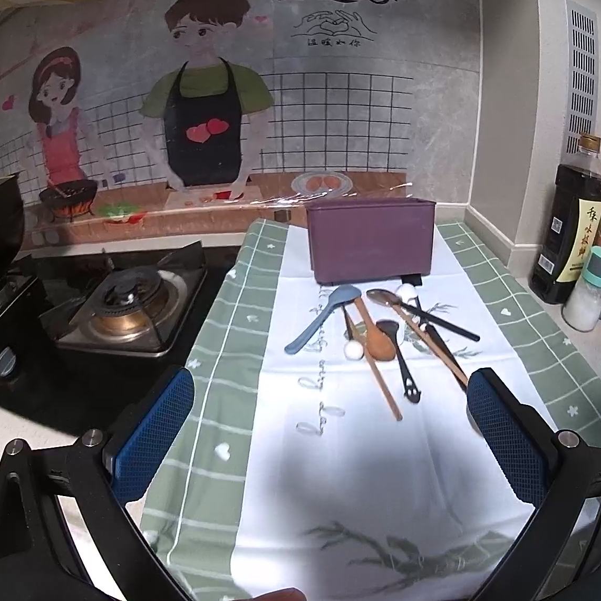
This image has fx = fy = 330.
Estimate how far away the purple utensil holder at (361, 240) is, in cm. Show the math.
True span ≈ 18.2 cm
Opposite edges: (309, 243), (433, 232)
Apparent span = √((433 - 309)² + (243 - 232)²) = 124 px
Distance = focal length × true span / apparent span = 330 × 18.2 / 124 = 48.4 cm
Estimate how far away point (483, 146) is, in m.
0.554
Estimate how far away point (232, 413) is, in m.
0.273
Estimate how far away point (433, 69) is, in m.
0.503
